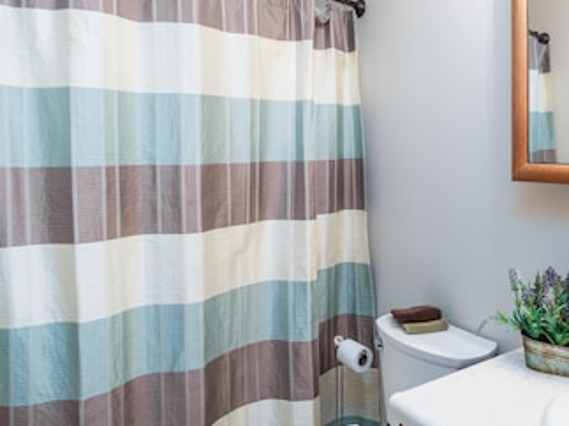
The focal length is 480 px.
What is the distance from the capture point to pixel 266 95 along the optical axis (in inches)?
69.9

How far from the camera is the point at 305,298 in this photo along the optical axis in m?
1.85

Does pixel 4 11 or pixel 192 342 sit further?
pixel 192 342

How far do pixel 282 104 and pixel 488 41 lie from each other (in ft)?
2.57

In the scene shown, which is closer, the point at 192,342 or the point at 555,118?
the point at 555,118

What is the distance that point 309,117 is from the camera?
1.82m

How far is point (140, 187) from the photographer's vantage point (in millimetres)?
1616

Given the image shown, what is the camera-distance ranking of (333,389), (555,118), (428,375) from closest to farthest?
1. (555,118)
2. (428,375)
3. (333,389)

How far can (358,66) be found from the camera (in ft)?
6.42

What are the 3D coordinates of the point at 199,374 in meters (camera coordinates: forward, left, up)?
(1.72, 0.26, -0.52)

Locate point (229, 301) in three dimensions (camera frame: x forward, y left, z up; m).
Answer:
(1.80, 0.17, -0.31)

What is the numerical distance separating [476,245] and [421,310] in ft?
0.92

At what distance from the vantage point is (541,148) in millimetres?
1177

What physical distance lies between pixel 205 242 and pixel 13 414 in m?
0.68

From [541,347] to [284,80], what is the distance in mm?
1243

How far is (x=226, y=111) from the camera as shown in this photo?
1.70 meters

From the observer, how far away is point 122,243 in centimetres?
161

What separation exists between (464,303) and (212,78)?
114 centimetres

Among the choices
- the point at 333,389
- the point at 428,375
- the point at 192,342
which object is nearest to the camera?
the point at 428,375

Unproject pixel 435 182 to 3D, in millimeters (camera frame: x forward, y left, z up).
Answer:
(1598, -533, 108)

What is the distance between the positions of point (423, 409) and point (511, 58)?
0.95 m

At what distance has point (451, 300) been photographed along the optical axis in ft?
5.21
